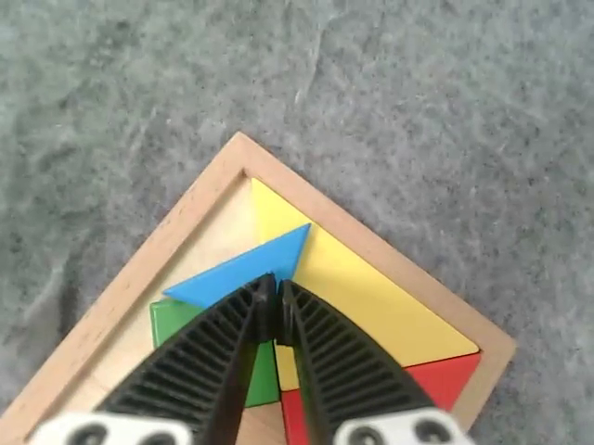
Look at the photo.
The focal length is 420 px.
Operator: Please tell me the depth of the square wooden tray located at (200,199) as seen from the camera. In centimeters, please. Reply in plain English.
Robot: 13.9 cm, roughly.
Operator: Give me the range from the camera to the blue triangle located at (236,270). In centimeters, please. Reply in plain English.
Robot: It's about 13.0 cm away.
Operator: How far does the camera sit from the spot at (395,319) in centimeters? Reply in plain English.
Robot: Roughly 14.1 cm from the viewpoint.
